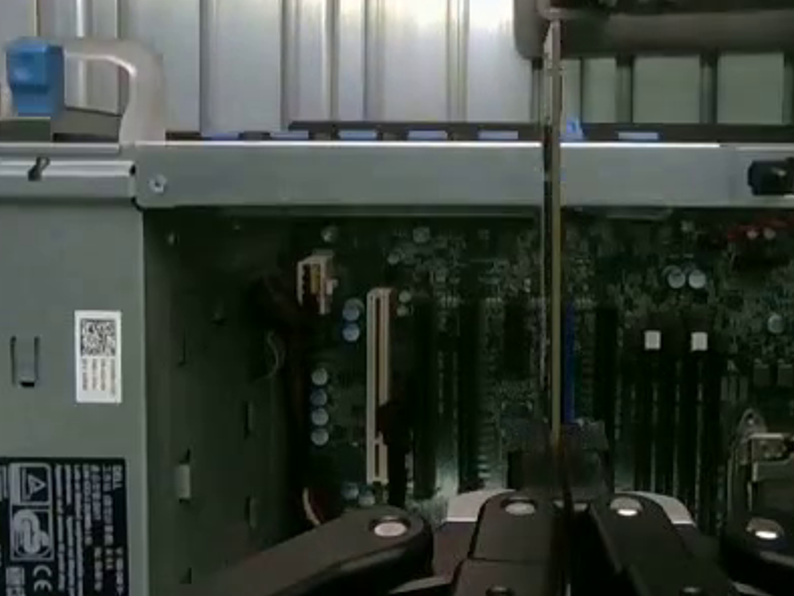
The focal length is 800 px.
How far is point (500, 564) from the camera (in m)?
0.092
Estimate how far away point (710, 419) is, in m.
0.362
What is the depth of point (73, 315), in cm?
21.8
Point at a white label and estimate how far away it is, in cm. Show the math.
Position in the image: (95, 327)
Edges: (98, 311), (98, 401)
Size in the image = 401 - 311 = 90 px
Real size ≈ 2.5 cm
Depth = focal length × real size / size in the image = 800 × 2.5 / 90 = 22.2 cm
